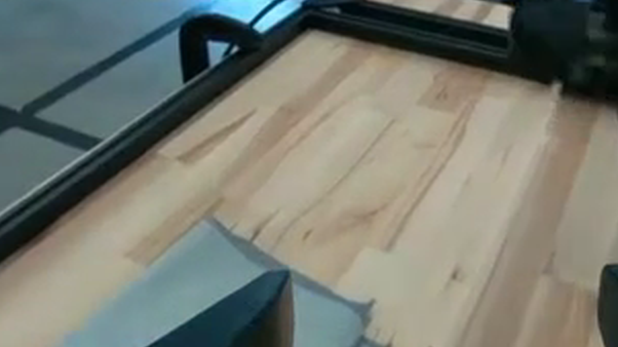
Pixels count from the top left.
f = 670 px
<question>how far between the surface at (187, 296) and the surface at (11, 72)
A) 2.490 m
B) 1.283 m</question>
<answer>A)</answer>
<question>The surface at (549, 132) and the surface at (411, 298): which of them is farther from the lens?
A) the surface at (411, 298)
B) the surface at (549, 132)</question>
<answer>B)</answer>
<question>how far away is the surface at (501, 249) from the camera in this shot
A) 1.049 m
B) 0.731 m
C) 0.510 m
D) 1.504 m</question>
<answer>C)</answer>
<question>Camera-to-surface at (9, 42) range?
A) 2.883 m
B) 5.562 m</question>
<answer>A)</answer>
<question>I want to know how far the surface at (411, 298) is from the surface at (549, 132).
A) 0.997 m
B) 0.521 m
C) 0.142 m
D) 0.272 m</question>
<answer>D)</answer>
